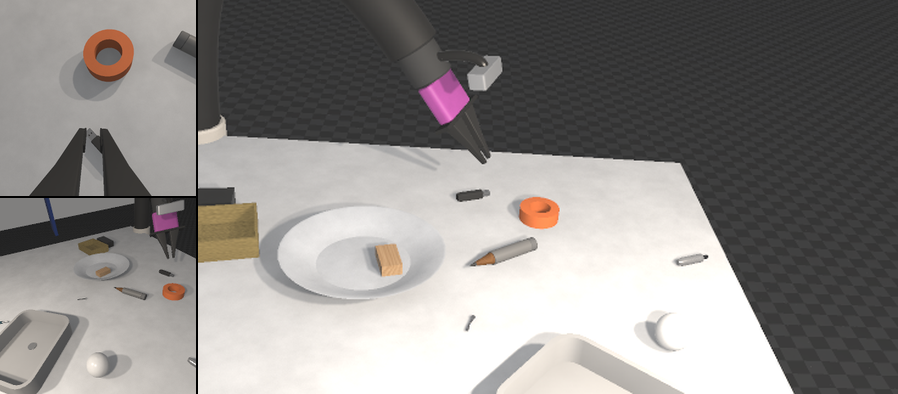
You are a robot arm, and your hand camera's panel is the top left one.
How far off are the gripper fingertips from the roll of tape? No need to be exact.
=> approximately 120 millimeters
